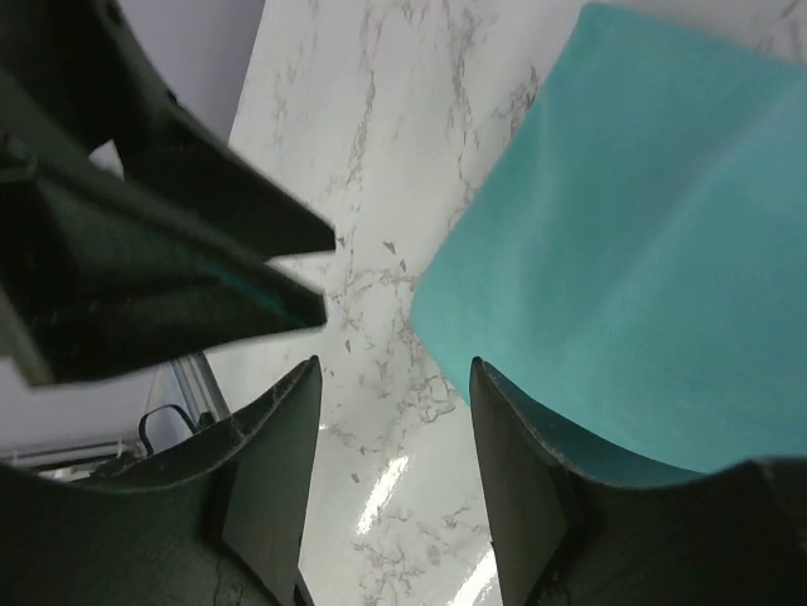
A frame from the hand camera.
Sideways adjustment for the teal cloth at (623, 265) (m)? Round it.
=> 0.10m to the right.
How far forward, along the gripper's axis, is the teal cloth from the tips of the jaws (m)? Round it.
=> That'd be 0.07m.
